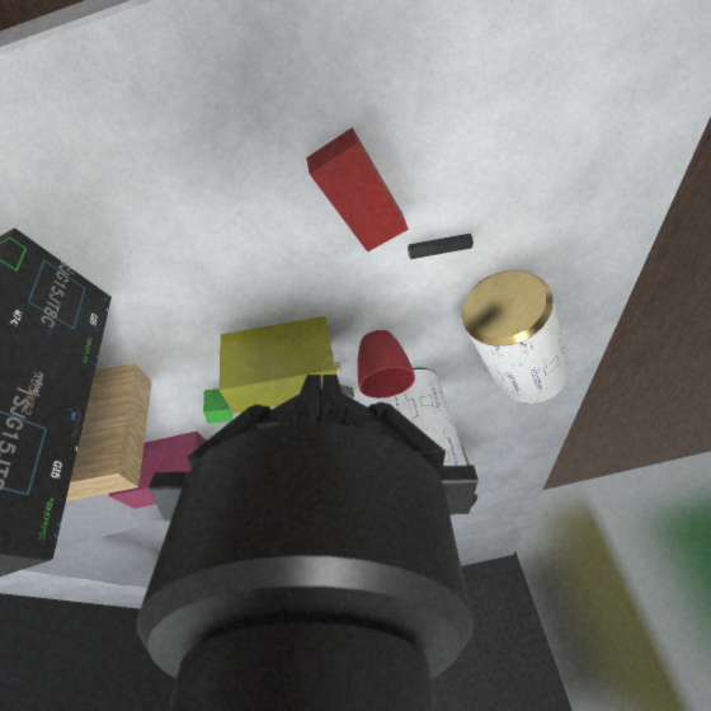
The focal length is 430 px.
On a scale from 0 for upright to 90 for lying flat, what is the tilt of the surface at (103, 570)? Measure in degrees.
0

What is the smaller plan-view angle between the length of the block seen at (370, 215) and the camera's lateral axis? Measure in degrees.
60

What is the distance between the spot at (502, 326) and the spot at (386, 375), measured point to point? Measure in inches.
5

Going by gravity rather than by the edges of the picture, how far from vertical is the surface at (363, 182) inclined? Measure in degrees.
90

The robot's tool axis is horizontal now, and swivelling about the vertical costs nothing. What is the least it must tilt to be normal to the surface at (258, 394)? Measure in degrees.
90

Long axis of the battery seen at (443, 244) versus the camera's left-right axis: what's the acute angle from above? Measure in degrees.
5

